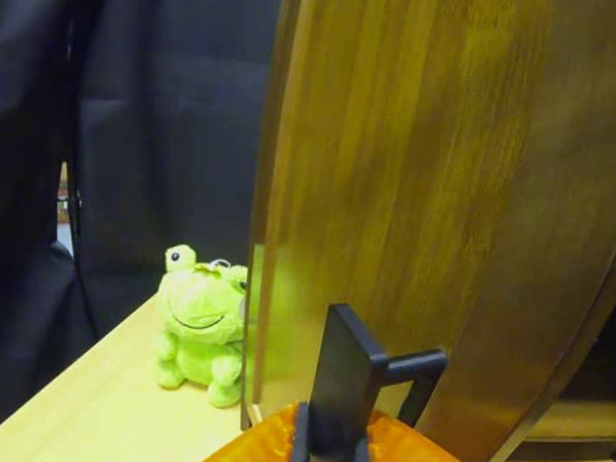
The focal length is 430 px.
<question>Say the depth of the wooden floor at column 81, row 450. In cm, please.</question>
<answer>Approx. 37.8 cm.</answer>
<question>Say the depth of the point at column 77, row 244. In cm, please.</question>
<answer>Approx. 64.2 cm.</answer>
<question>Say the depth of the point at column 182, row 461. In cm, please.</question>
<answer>Approx. 40.6 cm.</answer>
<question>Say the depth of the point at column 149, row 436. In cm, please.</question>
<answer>Approx. 43.5 cm.</answer>
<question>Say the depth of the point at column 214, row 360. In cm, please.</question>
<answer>Approx. 50.0 cm.</answer>
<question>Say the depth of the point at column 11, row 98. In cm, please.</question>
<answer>Approx. 41.1 cm.</answer>
